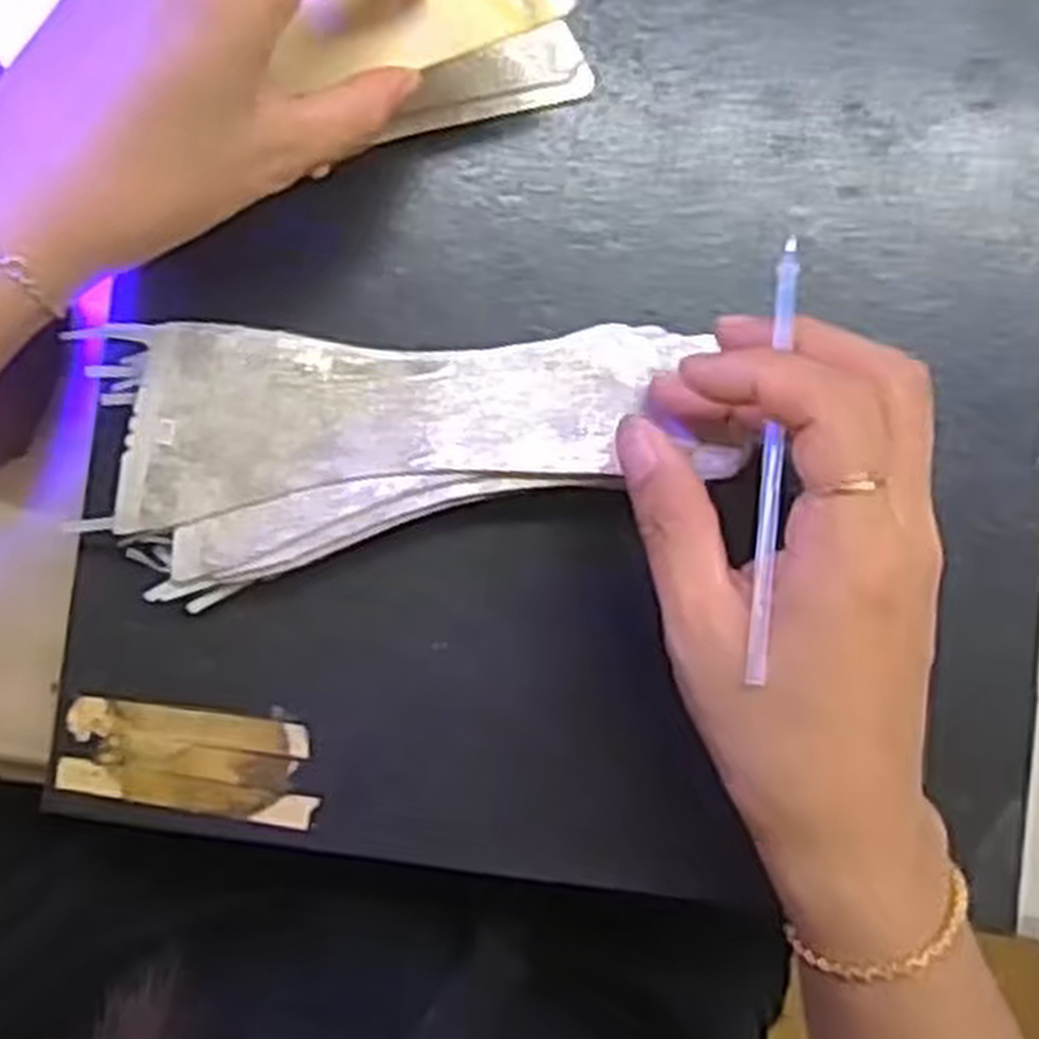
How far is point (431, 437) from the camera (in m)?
0.34
